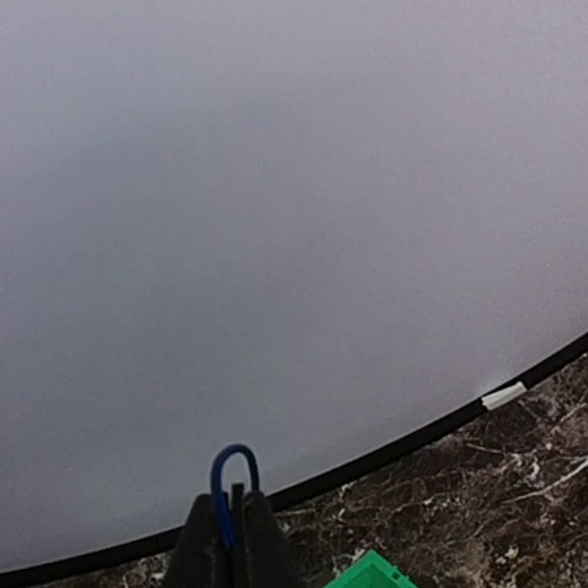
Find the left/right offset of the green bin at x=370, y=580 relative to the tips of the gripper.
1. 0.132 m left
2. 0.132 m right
2.
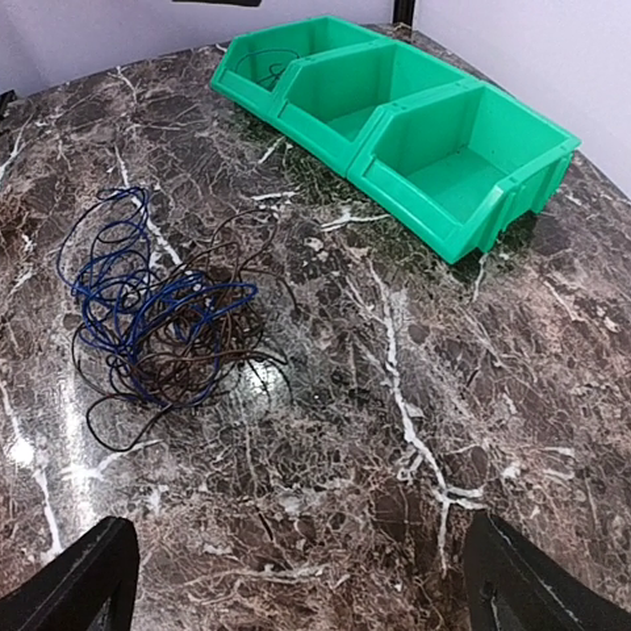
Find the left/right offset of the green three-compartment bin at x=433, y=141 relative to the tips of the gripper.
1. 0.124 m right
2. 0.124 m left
1.
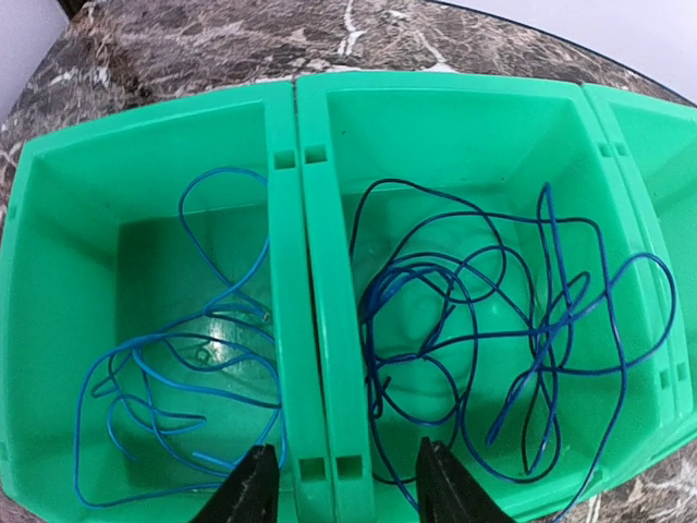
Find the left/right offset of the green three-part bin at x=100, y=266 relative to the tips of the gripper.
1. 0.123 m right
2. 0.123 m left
2.
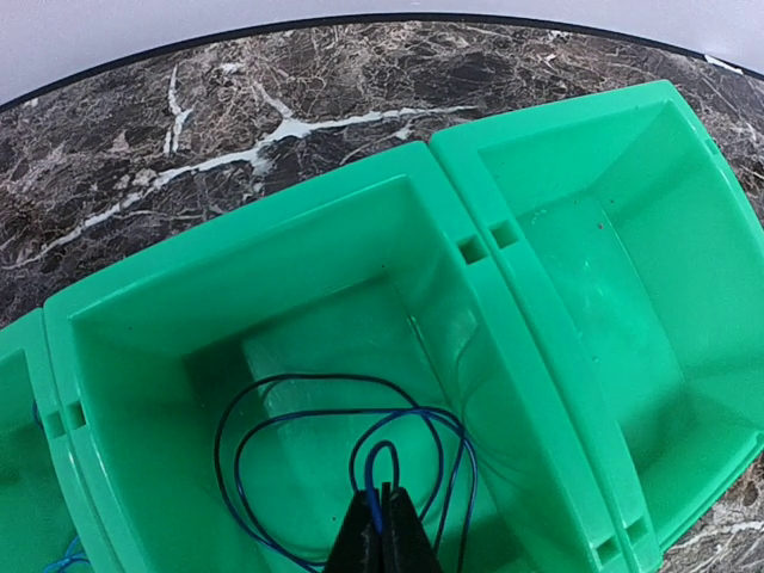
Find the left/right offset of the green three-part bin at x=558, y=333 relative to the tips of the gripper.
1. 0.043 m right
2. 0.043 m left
1.
